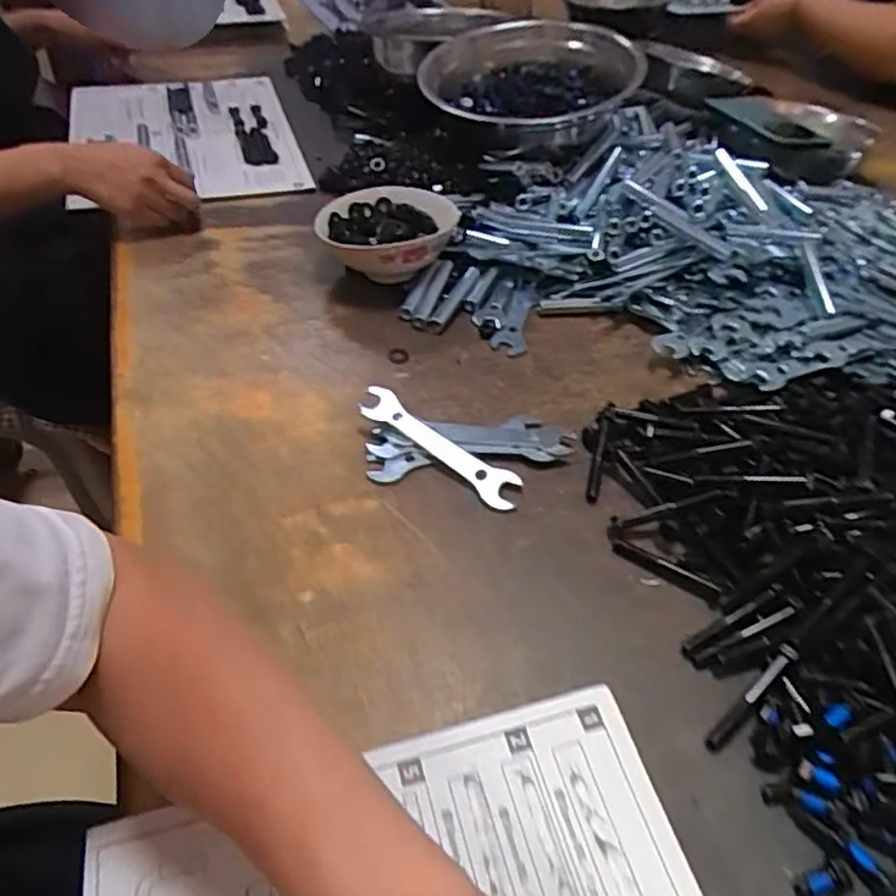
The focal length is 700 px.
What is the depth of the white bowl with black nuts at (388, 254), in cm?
72.0
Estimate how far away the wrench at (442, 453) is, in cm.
55.5
